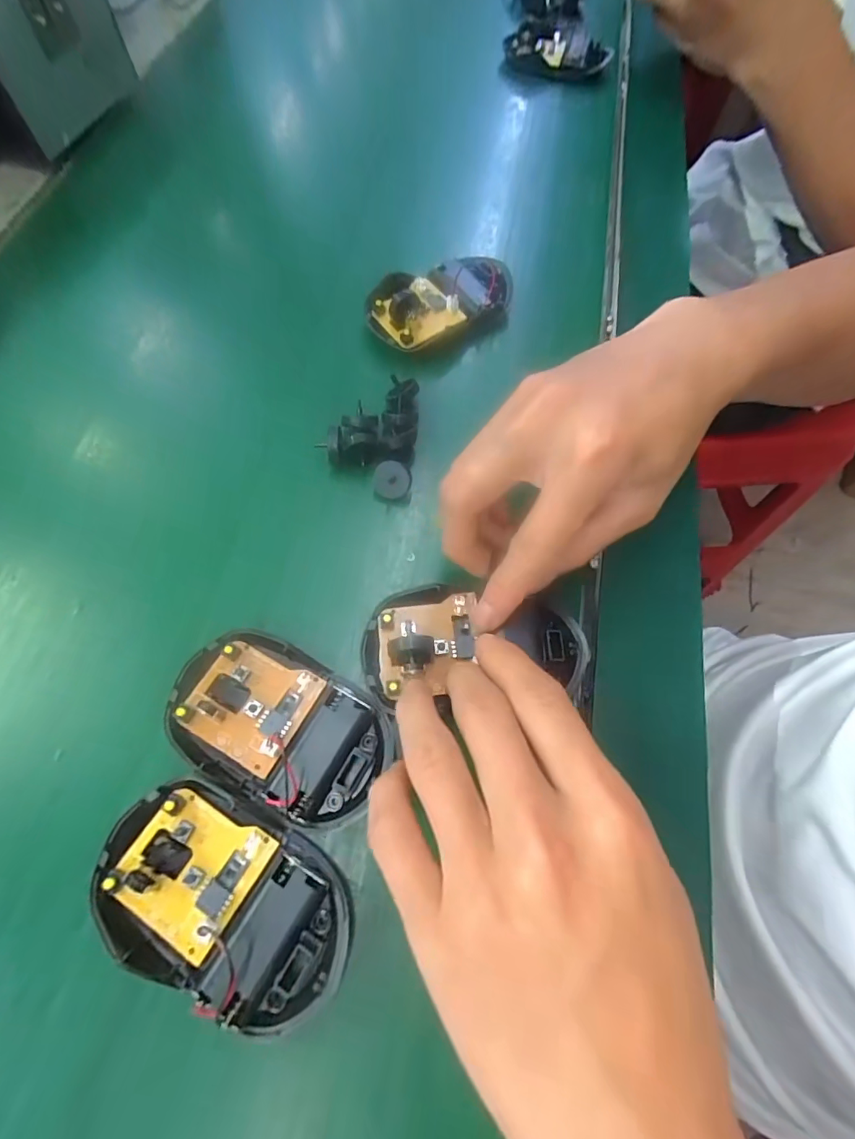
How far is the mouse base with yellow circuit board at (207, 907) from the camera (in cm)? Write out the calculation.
Edges: (110, 833), (341, 978)
True size ≈ 10.0 cm
Size in pixels = √((341 − 110)² + (978 − 833)²) = 273 px
Focal length ≈ 480 px
Distance = focal length × true size ÷ size in pixels = 480 × 10.0 ÷ 273 = 17.6 cm
